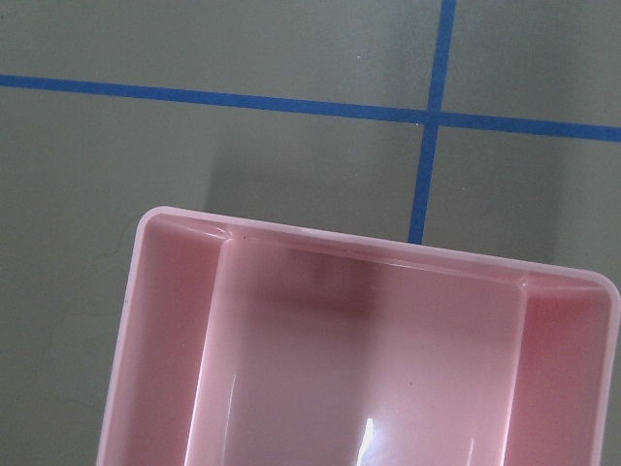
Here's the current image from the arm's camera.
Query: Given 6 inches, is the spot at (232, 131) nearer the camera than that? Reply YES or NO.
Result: NO
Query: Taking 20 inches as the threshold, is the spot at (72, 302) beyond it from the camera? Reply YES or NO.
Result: NO
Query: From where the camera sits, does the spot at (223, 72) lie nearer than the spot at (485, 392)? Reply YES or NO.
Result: NO
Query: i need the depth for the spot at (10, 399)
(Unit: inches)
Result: 14.7 inches
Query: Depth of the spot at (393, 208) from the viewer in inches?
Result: 12.9 inches
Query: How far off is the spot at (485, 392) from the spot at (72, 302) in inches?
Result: 12.8 inches
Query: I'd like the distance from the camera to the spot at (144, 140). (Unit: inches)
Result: 14.4 inches
